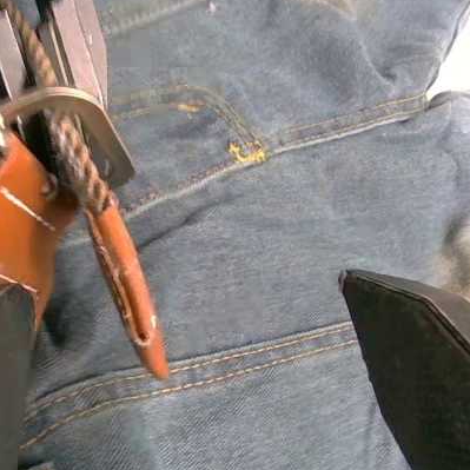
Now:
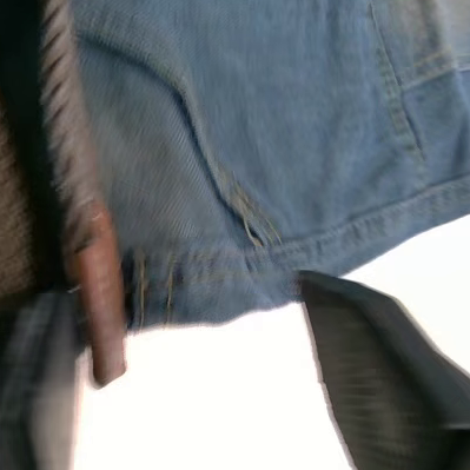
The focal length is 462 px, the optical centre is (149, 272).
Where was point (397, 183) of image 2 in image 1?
out of view
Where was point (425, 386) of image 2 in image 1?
on the gripper
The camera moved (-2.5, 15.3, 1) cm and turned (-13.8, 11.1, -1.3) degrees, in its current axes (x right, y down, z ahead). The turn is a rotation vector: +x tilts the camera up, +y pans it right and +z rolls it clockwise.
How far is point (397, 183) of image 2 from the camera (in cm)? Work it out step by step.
Match in image 1: out of view, so can't triangulate
Depth by eye: about 21.4 cm
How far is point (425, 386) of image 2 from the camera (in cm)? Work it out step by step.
Match in image 1: it moves with the camera, so can't triangulate
Depth by eye: about 6.2 cm
